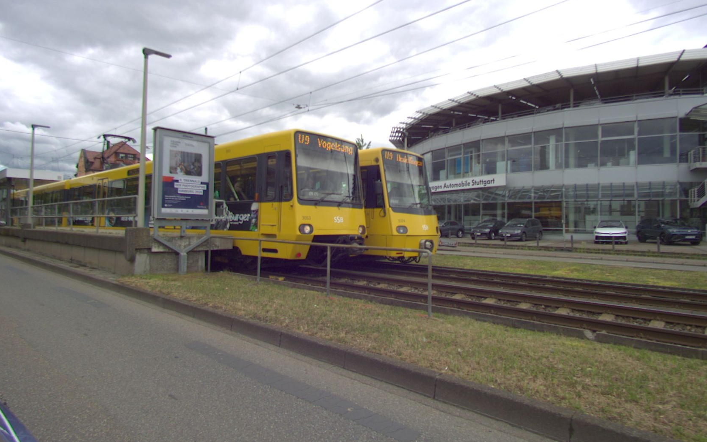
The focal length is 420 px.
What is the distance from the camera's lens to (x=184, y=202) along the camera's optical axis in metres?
9.69

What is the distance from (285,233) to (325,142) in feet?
8.56

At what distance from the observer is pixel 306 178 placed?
11.8m

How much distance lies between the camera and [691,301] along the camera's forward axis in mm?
7687

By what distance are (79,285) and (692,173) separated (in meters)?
35.6

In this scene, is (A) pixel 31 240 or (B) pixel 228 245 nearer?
(B) pixel 228 245

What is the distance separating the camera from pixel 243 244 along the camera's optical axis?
35.0 ft

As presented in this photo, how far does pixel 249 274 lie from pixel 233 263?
0.74 metres

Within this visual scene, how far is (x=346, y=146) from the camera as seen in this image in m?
11.4

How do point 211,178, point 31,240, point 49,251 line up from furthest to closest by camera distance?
1. point 31,240
2. point 49,251
3. point 211,178

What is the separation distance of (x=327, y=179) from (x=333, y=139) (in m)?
1.63

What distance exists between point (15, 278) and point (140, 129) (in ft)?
16.1

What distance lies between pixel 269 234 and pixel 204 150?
8.26 feet

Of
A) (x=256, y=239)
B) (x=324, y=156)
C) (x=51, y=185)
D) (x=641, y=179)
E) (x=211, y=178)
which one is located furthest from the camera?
(x=641, y=179)

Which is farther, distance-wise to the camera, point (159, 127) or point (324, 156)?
point (324, 156)

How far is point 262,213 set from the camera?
10.2m

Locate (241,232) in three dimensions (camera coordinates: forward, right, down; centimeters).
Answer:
(1071, -287, 28)

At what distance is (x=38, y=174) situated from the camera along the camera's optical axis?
20.4m

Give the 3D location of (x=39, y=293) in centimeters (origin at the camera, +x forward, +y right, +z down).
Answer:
(803, -606, 136)

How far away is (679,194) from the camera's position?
29.7 meters

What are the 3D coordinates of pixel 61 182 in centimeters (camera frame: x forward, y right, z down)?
(2275, -1605, -205)

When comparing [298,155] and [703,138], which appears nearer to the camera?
[298,155]

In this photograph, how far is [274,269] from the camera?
1301 cm
